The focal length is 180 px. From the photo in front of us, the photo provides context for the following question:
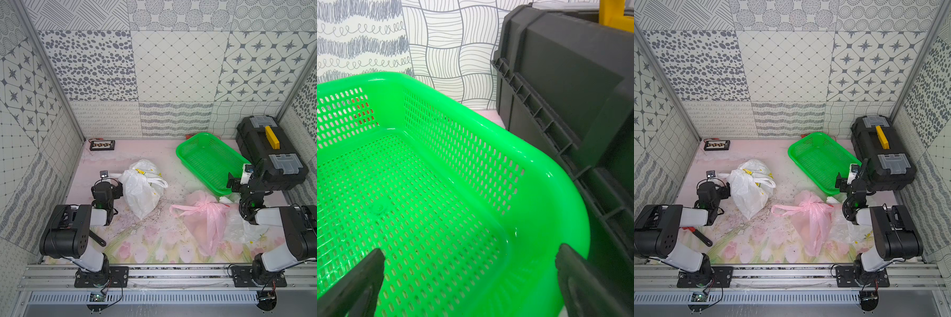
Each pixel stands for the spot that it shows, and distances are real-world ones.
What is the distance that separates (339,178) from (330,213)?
0.193 feet

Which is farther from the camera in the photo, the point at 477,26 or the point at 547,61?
the point at 477,26

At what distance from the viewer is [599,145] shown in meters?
0.129

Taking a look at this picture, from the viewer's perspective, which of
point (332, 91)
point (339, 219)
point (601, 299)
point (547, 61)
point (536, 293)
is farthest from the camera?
point (332, 91)

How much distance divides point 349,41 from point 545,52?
363 millimetres

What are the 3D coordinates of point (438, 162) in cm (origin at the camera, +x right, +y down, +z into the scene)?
(-6.0, 0.6, 28.4)

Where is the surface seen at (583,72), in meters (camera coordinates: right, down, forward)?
(0.087, -0.065, 0.145)

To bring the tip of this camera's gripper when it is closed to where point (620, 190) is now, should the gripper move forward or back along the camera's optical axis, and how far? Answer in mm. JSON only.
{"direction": "forward", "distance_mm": 26}

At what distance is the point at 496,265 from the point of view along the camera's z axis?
0.189 meters

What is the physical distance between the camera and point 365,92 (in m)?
0.297

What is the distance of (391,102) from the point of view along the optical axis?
12.74 inches

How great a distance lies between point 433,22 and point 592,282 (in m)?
0.402

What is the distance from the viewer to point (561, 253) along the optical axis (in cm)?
9.4

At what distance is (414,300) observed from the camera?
0.164 m

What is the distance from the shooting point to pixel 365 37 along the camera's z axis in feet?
1.070

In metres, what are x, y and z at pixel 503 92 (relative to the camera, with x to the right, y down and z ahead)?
(0.050, -0.111, 0.315)

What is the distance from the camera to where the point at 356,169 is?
0.271m

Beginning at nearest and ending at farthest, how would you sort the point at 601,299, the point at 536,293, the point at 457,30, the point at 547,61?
the point at 601,299 < the point at 536,293 < the point at 547,61 < the point at 457,30

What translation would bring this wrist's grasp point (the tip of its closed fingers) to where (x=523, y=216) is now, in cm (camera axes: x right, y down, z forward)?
(5.2, 0.5, 8.6)

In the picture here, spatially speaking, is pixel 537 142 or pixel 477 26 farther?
pixel 477 26

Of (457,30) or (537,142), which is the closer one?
(537,142)

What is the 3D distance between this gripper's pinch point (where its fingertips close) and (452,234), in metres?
0.122

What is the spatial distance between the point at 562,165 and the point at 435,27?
333mm

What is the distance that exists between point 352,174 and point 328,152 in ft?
0.239

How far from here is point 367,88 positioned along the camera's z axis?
0.298 meters

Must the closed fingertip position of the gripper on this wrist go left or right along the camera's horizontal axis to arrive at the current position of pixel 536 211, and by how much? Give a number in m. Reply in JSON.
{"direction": "right", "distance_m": 0.058}

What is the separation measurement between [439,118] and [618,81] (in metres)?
0.189
